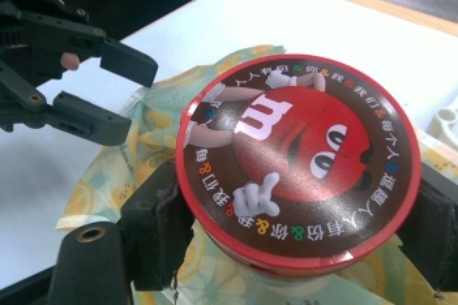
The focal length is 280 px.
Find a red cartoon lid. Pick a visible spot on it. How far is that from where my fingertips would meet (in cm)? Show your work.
Where the fingertips would meet: pixel (288, 172), depth: about 11.2 cm
Red cartoon lid: pixel (298, 155), depth: about 6.3 cm
Ahead = object depth - fingertip depth = 6.3 - 11.2 = -4.9 cm
Right of the fingertips: about -0.2 cm
Down from the fingertips: about -0.7 cm
Distance = sqrt(ahead^2 + right^2 + down^2) = sqrt((-4.9)^2 + (-0.2)^2 + (-0.7)^2) = 5.0 cm
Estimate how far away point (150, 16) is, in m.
1.044
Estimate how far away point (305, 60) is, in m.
0.076
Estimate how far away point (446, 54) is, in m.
0.314
